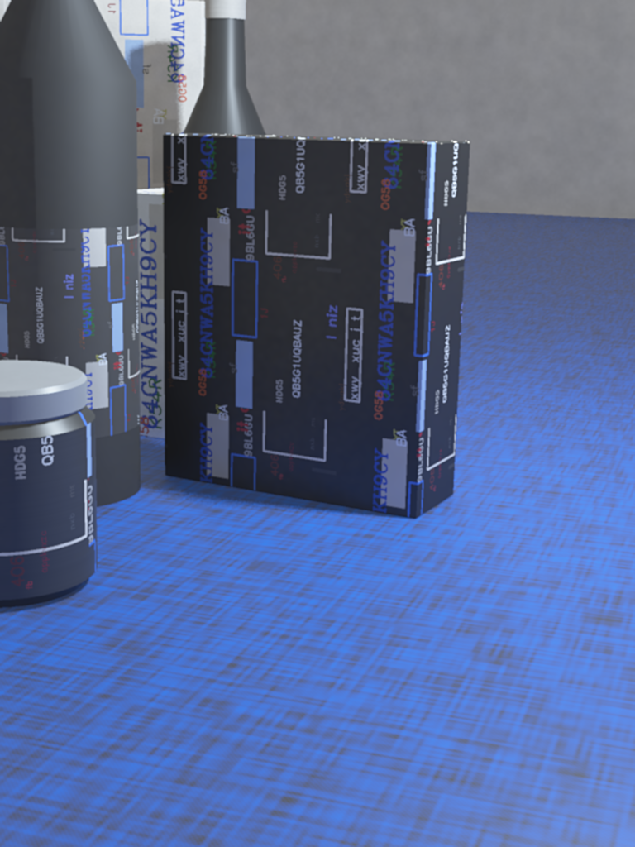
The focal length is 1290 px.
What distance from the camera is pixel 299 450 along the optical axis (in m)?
0.743

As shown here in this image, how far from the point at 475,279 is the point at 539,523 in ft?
3.695

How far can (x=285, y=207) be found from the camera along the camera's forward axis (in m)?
0.717

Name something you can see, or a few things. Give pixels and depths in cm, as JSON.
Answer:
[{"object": "box", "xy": [314, 315], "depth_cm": 72.2}]

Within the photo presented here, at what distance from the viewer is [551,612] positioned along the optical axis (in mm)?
586

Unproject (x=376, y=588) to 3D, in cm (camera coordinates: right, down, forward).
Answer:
(2.8, 7.8, 61.1)

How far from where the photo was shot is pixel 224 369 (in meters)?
0.756

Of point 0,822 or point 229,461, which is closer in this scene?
point 0,822

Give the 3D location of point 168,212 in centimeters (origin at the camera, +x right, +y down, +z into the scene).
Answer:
(-8.7, -12.3, 75.3)

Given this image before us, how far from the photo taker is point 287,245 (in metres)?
0.721

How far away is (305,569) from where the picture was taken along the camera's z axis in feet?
2.080

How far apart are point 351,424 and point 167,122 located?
427 mm

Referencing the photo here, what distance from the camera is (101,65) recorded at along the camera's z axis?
0.680 m

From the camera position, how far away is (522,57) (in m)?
3.021

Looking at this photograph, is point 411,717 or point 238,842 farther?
point 411,717

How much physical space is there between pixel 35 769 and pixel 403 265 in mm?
354

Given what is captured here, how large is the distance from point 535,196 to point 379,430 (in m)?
2.472

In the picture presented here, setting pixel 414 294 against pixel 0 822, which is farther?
pixel 414 294
